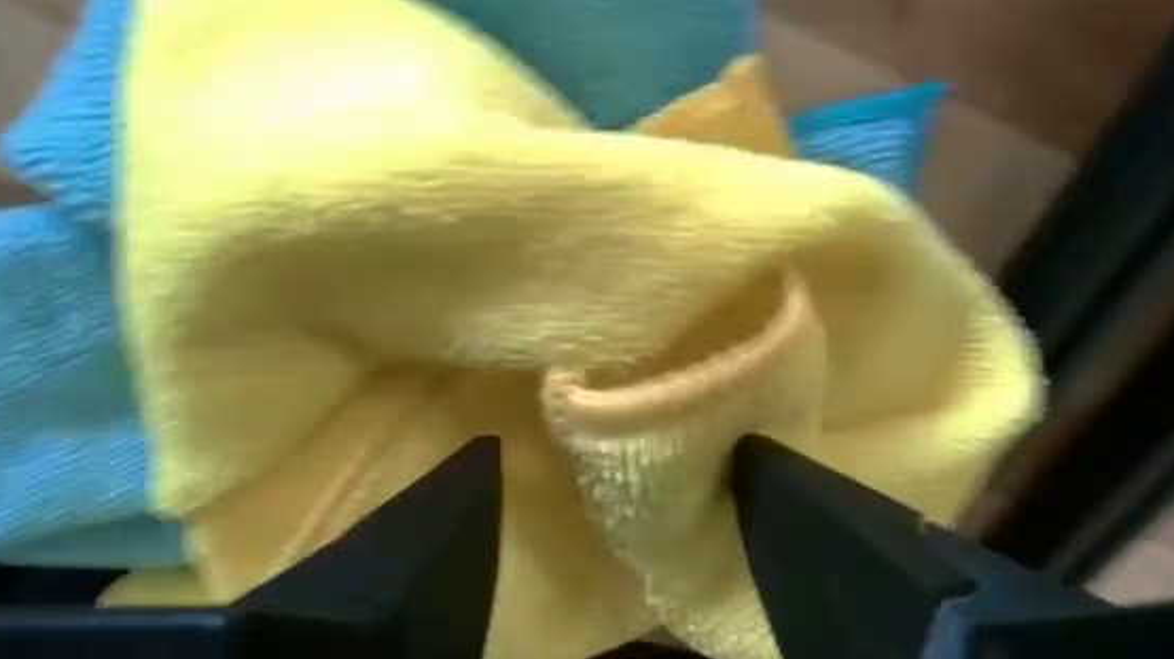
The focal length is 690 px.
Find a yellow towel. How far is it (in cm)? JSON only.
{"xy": [431, 268], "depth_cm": 8.4}
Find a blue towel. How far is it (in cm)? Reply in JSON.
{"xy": [628, 30], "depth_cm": 11.9}
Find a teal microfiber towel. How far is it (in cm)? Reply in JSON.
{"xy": [863, 134], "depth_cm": 14.9}
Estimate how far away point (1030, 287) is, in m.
0.163
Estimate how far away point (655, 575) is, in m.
0.106
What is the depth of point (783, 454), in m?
0.096
